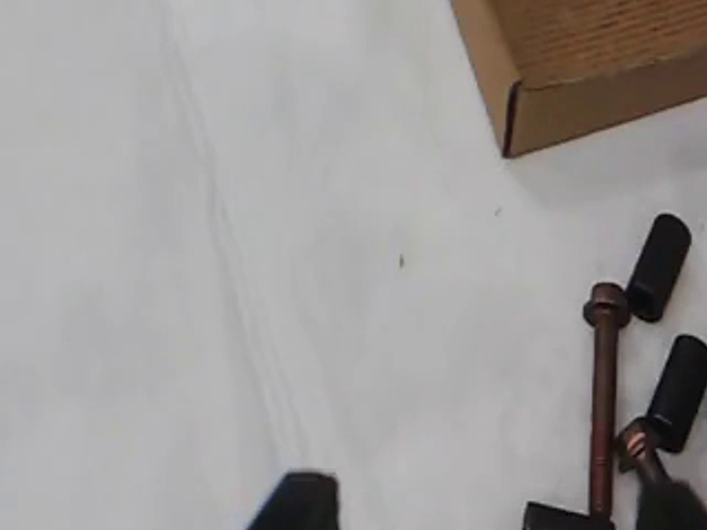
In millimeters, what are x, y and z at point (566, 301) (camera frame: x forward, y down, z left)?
(387, 13, -76)

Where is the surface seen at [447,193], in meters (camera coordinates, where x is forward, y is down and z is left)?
(0.412, -0.027, -0.036)

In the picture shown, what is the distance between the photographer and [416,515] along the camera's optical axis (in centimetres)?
35.2

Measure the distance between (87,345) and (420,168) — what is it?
13.6 cm

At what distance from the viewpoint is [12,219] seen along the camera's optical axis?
415mm

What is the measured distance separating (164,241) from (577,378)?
0.515ft

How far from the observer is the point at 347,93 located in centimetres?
43.7

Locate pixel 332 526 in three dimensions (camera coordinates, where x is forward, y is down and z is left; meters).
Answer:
(0.107, 0.025, 0.002)

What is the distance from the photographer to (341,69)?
1.455ft

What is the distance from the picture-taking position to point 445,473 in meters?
0.358

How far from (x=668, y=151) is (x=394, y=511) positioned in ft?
0.582

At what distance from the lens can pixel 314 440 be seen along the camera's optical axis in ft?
1.202

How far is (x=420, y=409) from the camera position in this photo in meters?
0.370

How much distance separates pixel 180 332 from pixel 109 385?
0.094ft

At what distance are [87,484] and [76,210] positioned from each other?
4.14 inches

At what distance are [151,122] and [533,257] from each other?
15.7 centimetres

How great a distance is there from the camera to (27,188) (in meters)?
0.422

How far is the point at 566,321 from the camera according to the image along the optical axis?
38.3 centimetres
